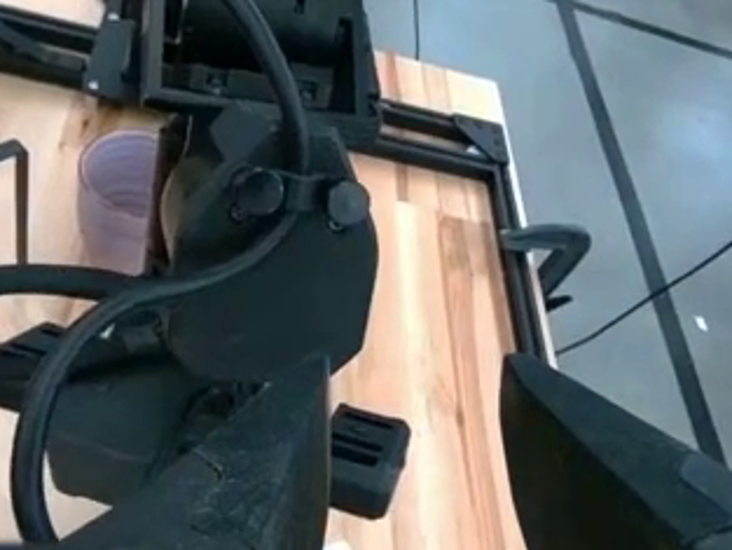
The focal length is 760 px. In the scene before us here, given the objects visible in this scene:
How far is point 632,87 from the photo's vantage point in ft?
9.397

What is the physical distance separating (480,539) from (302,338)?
41.5cm

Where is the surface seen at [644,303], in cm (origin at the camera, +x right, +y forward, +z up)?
(77.8, 212.5, -7.8)

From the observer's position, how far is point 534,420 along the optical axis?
3.63 inches

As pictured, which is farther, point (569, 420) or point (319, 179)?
point (319, 179)

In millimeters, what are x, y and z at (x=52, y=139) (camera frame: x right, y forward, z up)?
(-284, 673, 123)

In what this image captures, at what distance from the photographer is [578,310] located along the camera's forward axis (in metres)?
2.044

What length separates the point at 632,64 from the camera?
296.6 centimetres

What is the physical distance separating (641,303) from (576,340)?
296 mm

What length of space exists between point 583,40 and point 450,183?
2.414 m

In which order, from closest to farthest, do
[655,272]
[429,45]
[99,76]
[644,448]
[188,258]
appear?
[644,448] < [188,258] < [99,76] < [655,272] < [429,45]

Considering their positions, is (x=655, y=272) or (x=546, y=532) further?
(x=655, y=272)

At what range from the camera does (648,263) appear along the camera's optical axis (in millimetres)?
2257

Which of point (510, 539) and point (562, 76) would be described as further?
point (562, 76)

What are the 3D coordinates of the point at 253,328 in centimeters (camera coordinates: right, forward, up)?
(-3.3, 22.3, -1.6)

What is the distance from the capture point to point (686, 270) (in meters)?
2.291

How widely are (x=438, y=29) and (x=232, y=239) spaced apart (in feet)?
8.580

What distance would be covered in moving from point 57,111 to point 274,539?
71.2 cm

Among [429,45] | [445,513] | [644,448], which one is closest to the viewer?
[644,448]

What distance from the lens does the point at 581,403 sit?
88 mm

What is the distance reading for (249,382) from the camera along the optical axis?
229 mm

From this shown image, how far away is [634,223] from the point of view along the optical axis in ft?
7.725

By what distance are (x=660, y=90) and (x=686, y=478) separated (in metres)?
3.154
